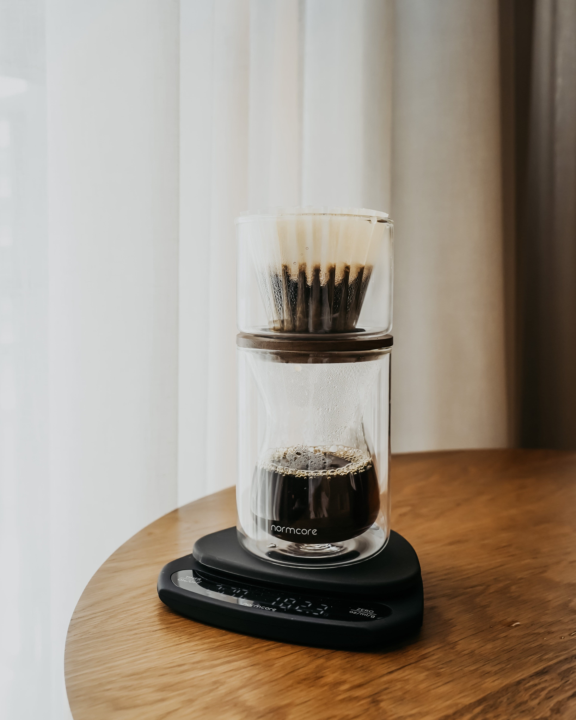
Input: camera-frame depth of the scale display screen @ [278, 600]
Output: about 48.3 cm
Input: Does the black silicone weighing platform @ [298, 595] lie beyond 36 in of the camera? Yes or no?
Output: no
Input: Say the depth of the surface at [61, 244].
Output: about 67.5 cm
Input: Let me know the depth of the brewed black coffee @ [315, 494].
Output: about 50.4 cm
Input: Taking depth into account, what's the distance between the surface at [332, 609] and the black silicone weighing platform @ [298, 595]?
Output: about 2.4 cm
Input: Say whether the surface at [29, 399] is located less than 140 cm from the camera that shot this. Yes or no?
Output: yes
